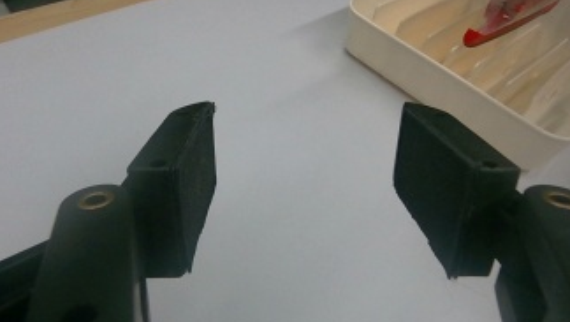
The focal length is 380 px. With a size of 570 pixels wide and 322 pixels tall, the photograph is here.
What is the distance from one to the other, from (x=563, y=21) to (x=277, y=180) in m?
0.301

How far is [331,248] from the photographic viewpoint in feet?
0.829

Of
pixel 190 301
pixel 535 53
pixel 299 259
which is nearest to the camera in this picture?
pixel 190 301

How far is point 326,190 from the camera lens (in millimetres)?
282

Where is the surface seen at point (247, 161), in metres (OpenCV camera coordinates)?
(-0.029, 0.000, 0.289)

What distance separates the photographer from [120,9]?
394 millimetres

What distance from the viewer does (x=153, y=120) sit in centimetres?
30.1

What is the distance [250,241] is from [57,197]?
12.9 centimetres

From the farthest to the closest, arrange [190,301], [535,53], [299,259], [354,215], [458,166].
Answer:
[535,53] > [354,215] > [299,259] > [190,301] > [458,166]

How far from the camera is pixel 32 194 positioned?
0.810 ft

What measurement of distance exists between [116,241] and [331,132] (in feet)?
0.880

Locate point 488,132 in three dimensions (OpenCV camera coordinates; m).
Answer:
(0.165, -0.023, 0.309)

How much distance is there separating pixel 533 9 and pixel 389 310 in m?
0.255

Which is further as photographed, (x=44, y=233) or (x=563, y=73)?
(x=563, y=73)

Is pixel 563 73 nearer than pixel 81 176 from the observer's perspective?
No

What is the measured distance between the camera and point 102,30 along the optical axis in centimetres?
36.6

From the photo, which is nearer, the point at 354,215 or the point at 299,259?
the point at 299,259

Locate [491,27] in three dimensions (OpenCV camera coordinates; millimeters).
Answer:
(157, -102, 286)

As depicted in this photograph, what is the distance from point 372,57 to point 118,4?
0.288m

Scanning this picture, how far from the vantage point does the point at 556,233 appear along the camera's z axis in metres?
0.064

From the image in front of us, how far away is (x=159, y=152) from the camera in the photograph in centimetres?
8.2

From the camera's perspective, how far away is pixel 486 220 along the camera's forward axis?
0.081m

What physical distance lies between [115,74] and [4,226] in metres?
0.153
